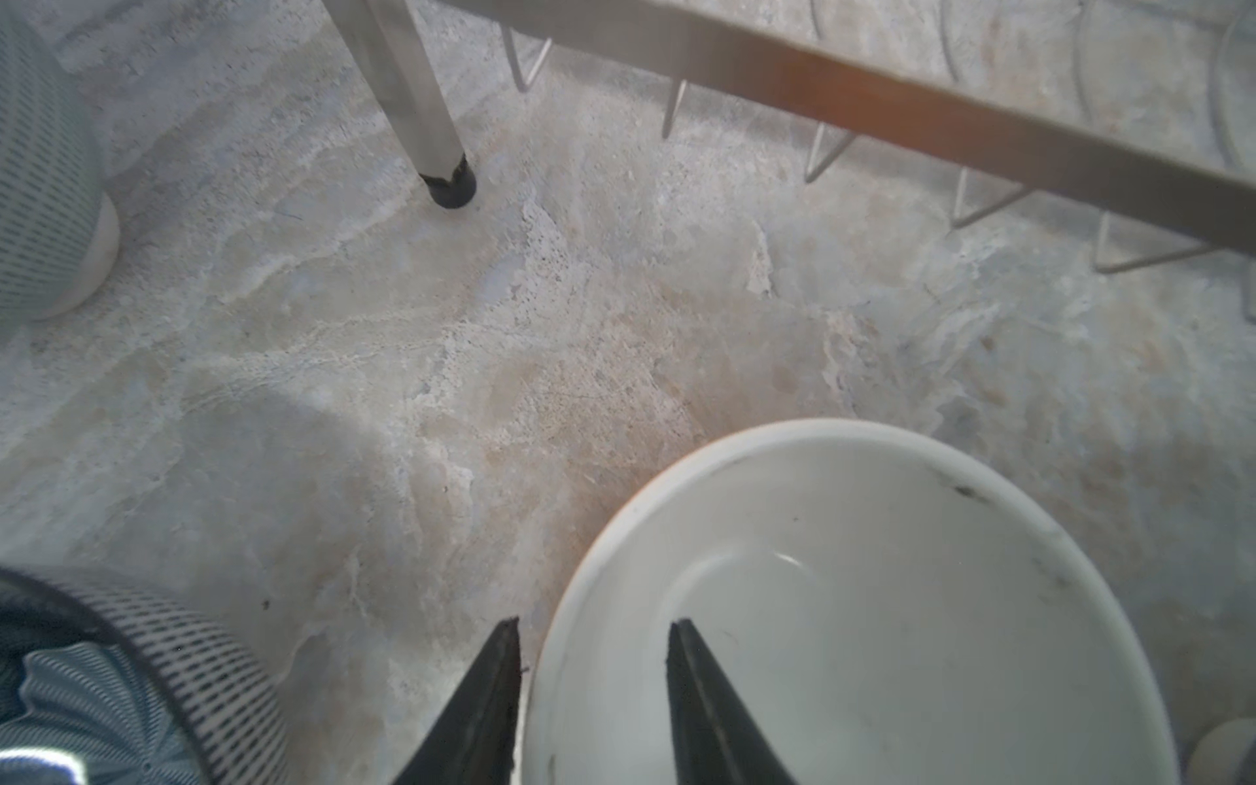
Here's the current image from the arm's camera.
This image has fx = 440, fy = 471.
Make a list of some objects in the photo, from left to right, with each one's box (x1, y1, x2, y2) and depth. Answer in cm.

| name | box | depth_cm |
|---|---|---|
| gray textured cup | [0, 567, 288, 785] | 8.2 |
| white ceramic object | [35, 194, 120, 319] | 14.6 |

